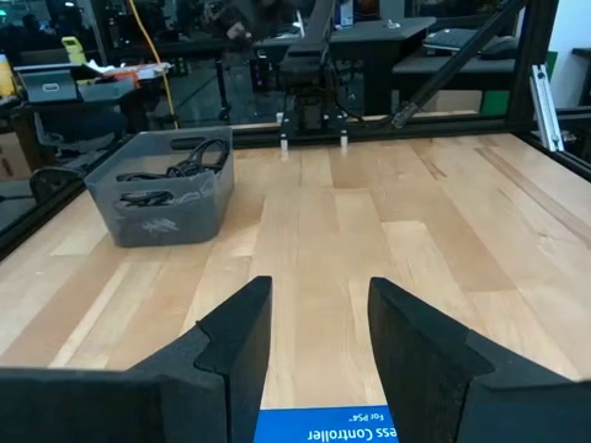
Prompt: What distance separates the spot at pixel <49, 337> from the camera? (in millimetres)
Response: 329 millimetres

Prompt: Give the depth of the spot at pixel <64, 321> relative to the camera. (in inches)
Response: 13.7 inches

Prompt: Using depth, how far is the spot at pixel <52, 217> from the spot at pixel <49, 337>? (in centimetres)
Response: 28.6 centimetres

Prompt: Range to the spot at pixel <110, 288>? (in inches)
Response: 15.3 inches

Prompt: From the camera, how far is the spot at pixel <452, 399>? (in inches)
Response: 2.5 inches

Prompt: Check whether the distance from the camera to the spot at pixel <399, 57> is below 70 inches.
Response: Yes

